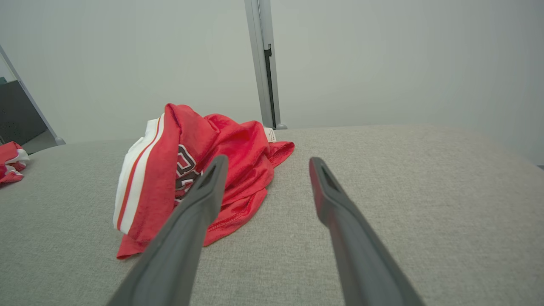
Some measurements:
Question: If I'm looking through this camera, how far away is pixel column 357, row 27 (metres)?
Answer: 0.533

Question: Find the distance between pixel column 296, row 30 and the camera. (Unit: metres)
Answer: 0.558

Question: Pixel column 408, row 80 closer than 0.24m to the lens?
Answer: No.

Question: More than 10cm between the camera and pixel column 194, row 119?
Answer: Yes.

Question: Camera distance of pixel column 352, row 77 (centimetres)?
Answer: 60.1

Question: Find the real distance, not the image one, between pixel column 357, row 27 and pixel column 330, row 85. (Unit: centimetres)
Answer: 16.0

